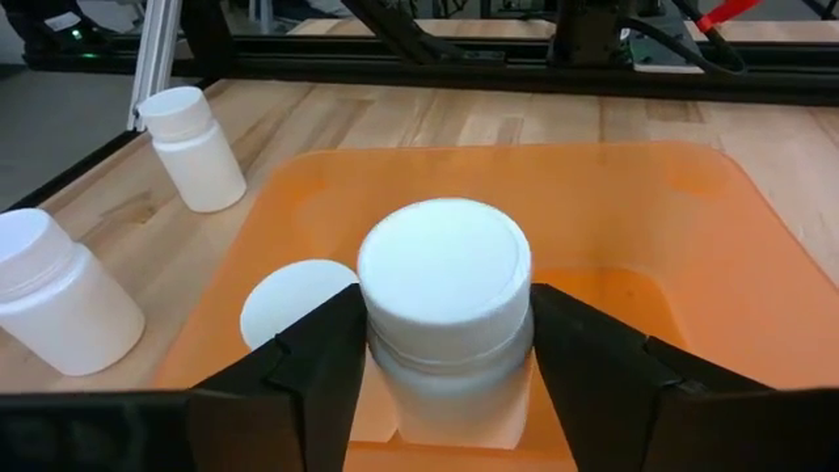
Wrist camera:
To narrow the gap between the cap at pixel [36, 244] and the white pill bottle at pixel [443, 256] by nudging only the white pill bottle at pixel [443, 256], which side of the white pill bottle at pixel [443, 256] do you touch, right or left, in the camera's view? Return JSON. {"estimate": "right"}
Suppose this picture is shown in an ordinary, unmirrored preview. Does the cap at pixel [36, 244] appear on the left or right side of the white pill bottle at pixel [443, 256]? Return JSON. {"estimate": "left"}
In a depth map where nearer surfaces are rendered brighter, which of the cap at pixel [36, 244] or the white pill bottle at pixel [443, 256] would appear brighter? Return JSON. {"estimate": "the white pill bottle"}
